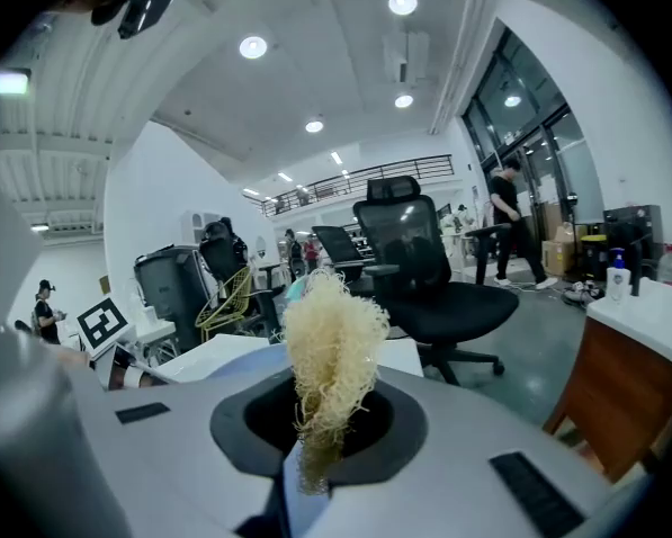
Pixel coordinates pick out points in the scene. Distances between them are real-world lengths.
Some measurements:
### Can you measure point (x=390, y=134) to point (x=467, y=197)? Use a full sentence.
In the real scene, point (x=390, y=134) and point (x=467, y=197) are separated by 3.23 meters, point to point.

### How far is point (x=191, y=195) away from point (x=193, y=182)? Tell me briefly.
From point (x=191, y=195) to point (x=193, y=182) it is 0.26 meters.

### What's the camera's distance to point (x=350, y=137)? Tell me briefly.
The camera sees point (x=350, y=137) at a depth of 4.96 meters.

### depth check: point (x=467, y=197) vs point (x=394, y=259), which is farther
Use a full sentence.
Of point (x=467, y=197) and point (x=394, y=259), the one sitting further away is point (x=467, y=197).

### What's the length of the vector from point (x=394, y=259) to point (x=350, y=137)? Use a full sentence.
A string stretched from point (x=394, y=259) to point (x=350, y=137) would measure 5.98 meters.

### which is deeper point (x=191, y=195) or point (x=390, y=134)
Use a full sentence.
In terms of distance to the camera, between point (x=191, y=195) and point (x=390, y=134) the larger belongs to point (x=390, y=134).

